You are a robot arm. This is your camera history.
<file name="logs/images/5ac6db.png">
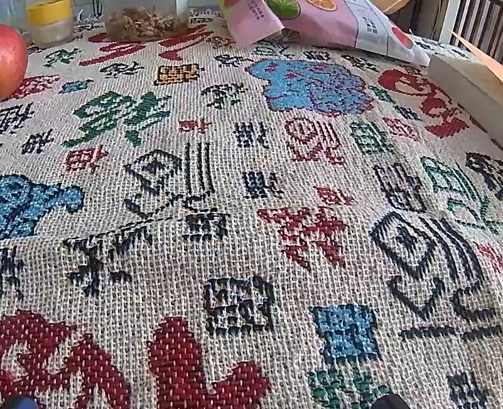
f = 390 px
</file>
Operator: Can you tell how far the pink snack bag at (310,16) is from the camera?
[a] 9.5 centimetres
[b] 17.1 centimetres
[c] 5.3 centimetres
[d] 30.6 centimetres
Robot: [d]
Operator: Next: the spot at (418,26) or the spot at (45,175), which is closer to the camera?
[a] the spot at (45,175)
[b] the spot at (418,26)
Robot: [a]
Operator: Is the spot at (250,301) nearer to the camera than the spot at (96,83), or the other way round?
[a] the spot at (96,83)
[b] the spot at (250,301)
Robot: [b]
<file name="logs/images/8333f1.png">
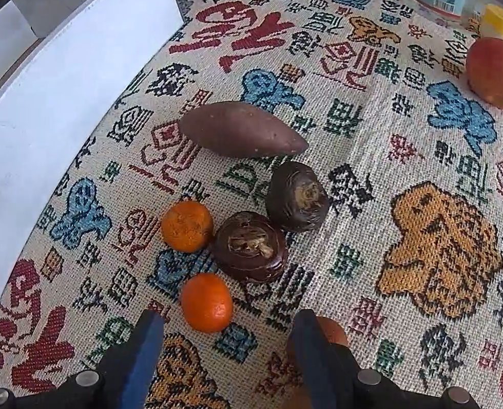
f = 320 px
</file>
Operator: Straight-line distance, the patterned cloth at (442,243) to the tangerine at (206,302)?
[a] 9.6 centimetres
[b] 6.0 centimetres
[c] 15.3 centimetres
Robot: [c]
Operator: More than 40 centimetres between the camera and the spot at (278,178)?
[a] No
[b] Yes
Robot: [a]
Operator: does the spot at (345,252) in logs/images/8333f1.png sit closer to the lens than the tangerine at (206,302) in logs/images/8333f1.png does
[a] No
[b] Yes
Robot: [a]
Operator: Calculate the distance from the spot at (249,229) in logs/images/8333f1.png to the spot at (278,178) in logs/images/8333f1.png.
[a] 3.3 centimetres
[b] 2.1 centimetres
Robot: [a]
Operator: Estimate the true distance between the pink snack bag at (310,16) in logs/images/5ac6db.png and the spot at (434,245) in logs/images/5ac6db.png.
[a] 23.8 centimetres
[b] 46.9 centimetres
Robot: [a]
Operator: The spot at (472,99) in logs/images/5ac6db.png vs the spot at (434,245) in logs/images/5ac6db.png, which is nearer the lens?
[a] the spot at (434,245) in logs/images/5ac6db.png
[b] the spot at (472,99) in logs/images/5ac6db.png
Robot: [a]
